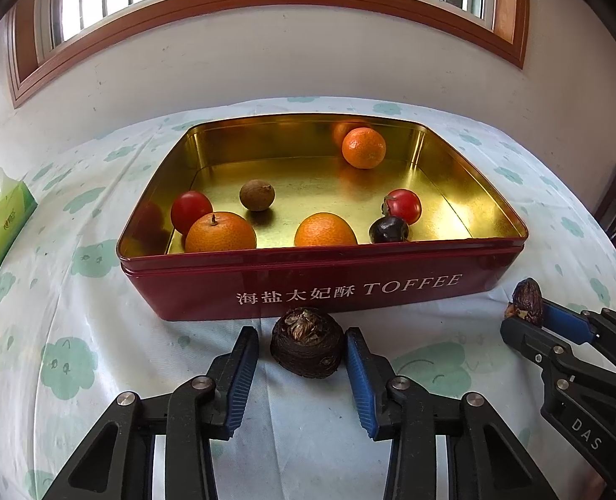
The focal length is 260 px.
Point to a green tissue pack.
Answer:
[0, 221]

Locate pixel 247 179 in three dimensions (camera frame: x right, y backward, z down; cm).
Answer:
(-5.5, -22.7, -6.6)

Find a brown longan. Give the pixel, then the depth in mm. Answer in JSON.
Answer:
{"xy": [257, 195], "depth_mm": 180}

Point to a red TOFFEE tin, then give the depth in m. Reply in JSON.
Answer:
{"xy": [340, 288], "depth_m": 0.120}

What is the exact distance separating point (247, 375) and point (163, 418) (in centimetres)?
4.2

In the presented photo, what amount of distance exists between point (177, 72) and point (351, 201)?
54.2 cm

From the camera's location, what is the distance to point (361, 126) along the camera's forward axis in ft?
0.767

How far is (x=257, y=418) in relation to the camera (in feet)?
0.317

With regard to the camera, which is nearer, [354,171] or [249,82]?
[354,171]

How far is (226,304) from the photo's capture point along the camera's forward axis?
12.0cm

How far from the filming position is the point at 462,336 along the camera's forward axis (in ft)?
0.414

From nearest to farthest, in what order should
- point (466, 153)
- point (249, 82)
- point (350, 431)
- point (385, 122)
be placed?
point (350, 431) < point (385, 122) < point (466, 153) < point (249, 82)

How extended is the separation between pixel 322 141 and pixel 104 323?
0.244m

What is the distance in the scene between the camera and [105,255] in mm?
161

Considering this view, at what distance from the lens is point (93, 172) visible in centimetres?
26.8

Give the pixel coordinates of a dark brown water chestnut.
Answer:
[307,342]

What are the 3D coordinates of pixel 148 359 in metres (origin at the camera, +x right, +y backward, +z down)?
(-0.086, -0.111, 0.058)

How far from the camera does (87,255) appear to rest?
0.521ft

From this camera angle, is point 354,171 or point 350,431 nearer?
point 350,431

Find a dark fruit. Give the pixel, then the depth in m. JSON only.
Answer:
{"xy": [389, 229], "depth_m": 0.155}

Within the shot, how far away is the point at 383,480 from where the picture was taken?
0.076m

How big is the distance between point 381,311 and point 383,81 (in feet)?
1.980
